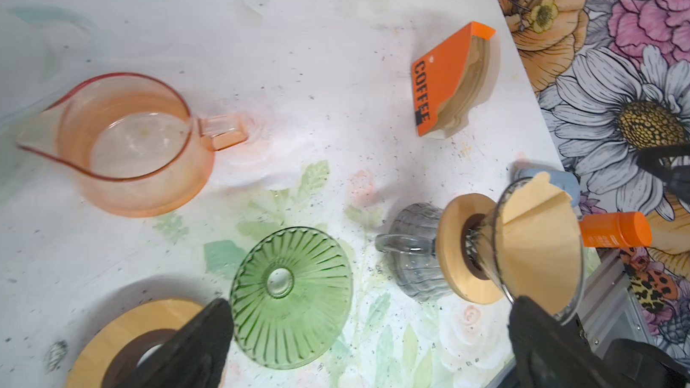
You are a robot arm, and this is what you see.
As seen in the photo, from the wooden collar at pixel (456, 256) the gripper is off to the left.
On the horizontal axis of the image, the gripper is positioned relative to the brown paper coffee filter at pixel (538, 242) on the left.
